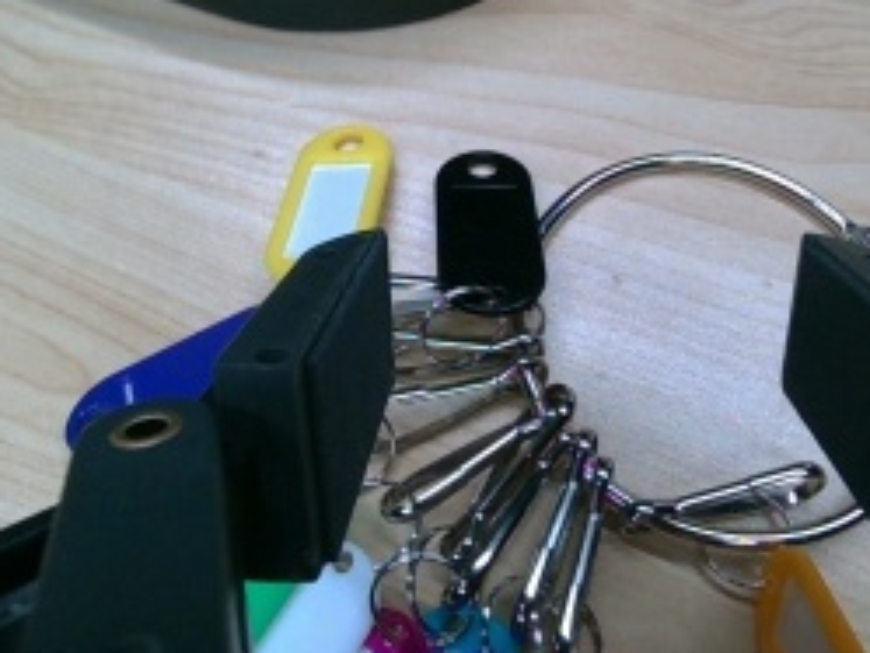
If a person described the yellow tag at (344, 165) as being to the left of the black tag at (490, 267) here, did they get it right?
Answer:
yes
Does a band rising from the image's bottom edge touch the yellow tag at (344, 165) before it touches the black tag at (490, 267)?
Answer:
no
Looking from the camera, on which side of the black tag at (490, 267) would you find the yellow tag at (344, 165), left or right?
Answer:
left
